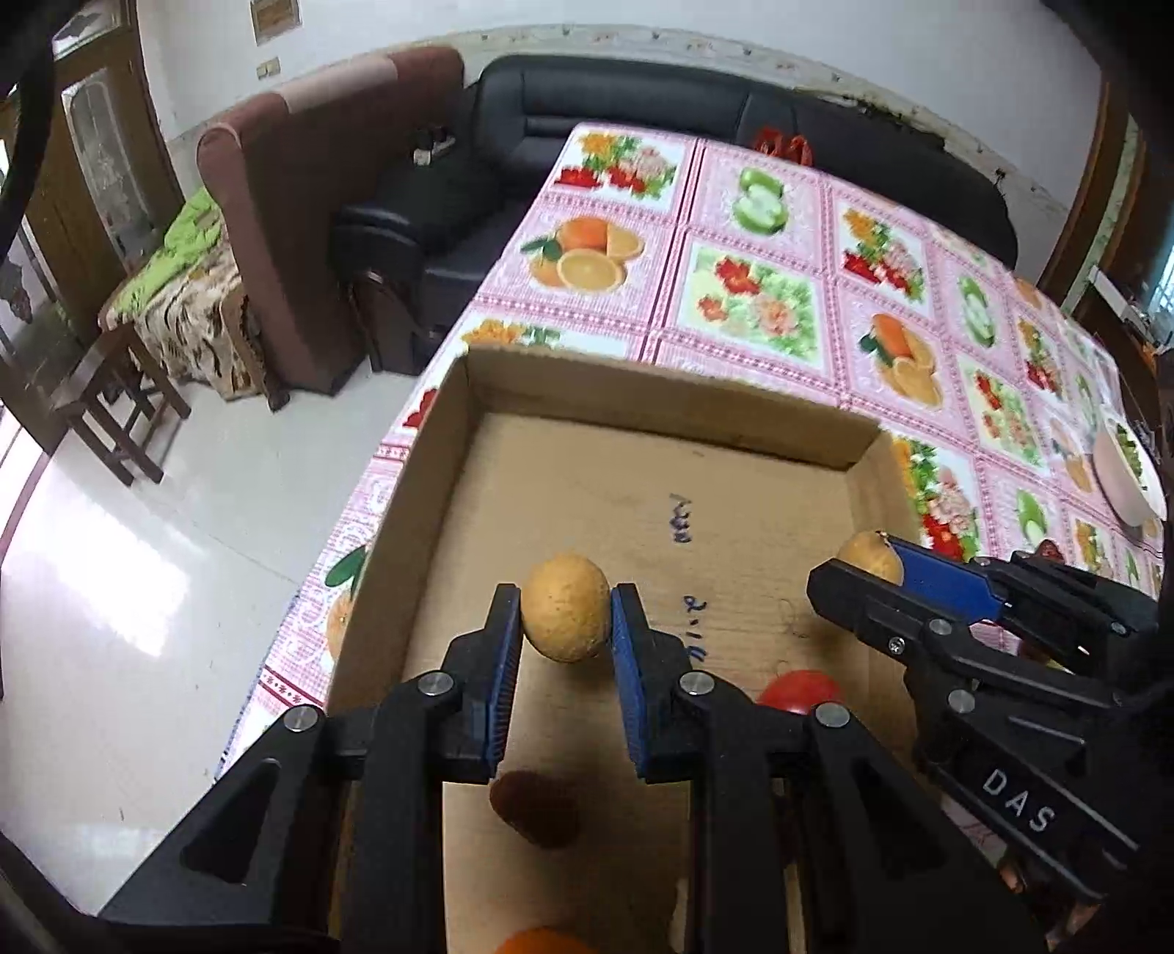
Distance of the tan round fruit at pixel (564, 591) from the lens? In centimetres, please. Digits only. 10.8
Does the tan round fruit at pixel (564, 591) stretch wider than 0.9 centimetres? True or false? True
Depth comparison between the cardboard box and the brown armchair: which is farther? brown armchair
